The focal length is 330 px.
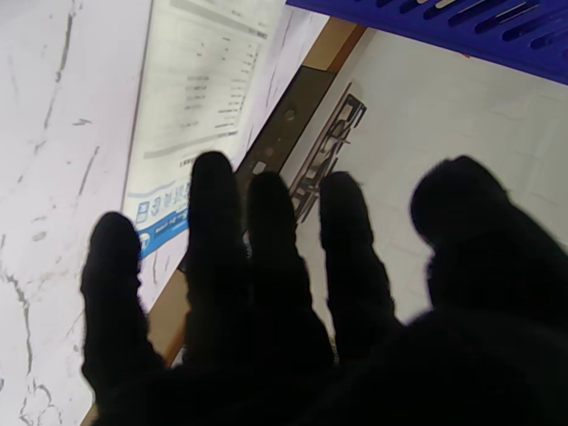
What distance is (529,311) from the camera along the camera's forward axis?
2.32 inches

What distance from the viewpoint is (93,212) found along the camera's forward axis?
0.26 m

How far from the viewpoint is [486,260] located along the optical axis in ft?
0.21

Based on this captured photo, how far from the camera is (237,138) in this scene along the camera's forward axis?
1.587 feet
